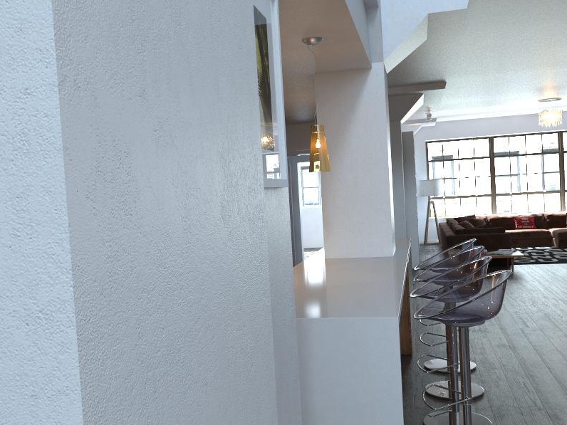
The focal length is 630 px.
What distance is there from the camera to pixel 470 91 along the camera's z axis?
428 inches

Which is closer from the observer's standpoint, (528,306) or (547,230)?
(528,306)

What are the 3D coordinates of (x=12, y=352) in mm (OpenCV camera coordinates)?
(-202, 104, 461)

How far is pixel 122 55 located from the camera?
0.55m

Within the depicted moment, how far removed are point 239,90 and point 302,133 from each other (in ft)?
28.8

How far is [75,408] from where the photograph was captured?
45cm

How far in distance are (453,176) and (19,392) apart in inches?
641

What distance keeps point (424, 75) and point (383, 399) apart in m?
6.75

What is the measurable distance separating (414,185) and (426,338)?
5.47 meters

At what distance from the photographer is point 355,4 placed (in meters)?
4.19

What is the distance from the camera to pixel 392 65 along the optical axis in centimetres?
598

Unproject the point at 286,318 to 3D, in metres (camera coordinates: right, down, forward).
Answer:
(0.01, 0.27, 1.62)

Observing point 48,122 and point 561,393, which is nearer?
point 48,122

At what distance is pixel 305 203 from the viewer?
3285 centimetres

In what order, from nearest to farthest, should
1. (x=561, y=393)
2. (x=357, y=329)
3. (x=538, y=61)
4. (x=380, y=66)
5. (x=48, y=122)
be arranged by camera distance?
(x=48, y=122)
(x=357, y=329)
(x=561, y=393)
(x=380, y=66)
(x=538, y=61)

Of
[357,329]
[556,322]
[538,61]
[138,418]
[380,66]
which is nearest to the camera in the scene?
[138,418]

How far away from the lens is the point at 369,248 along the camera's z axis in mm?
5589

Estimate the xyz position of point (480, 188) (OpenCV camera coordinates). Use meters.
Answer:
(4.89, -0.60, 15.98)

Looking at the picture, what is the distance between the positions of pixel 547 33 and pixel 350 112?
2.78 metres

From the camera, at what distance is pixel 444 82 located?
9.72 m

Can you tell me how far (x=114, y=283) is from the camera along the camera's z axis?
509 millimetres

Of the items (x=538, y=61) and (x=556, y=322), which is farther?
(x=538, y=61)

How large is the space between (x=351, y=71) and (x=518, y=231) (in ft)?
31.7
